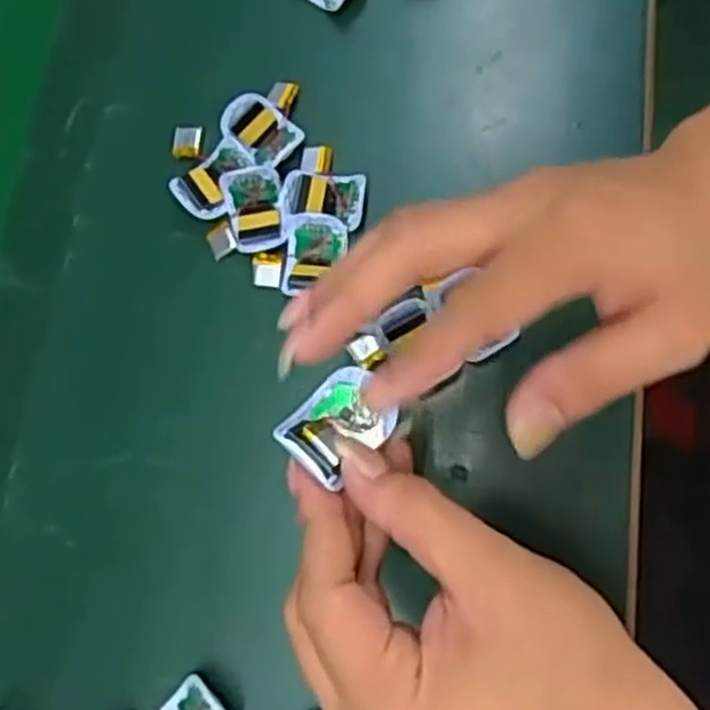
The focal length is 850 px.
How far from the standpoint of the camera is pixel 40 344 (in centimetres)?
45.4

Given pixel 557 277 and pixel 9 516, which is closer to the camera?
pixel 557 277

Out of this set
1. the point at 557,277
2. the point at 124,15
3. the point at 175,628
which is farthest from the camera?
the point at 124,15

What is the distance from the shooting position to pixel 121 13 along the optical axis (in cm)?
47.8

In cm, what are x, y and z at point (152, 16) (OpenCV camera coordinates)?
(-11.7, -19.7, 47.5)

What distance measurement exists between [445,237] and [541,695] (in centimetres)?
14.0

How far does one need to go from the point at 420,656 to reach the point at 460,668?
0.012m

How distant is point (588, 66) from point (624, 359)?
22.7 cm

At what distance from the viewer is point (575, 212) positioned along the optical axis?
0.885ft

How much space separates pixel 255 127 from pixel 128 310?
0.376 ft

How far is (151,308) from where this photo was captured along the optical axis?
451 mm

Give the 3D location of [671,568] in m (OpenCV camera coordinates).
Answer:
(0.190, 0.122, 0.526)

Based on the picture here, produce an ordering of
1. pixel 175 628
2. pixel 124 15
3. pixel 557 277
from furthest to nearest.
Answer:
pixel 124 15
pixel 175 628
pixel 557 277

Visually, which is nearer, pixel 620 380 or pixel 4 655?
pixel 620 380

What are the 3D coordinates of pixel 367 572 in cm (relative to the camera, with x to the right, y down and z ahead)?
(0.6, 7.1, 31.5)

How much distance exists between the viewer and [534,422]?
27.6cm

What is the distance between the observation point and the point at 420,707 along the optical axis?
264 millimetres

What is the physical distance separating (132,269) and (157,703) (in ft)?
0.653

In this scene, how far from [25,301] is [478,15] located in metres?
0.284

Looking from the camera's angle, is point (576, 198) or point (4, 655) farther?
point (4, 655)

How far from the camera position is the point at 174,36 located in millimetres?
474

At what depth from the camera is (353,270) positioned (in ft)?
0.946

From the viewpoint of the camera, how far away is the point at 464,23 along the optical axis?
0.441 meters
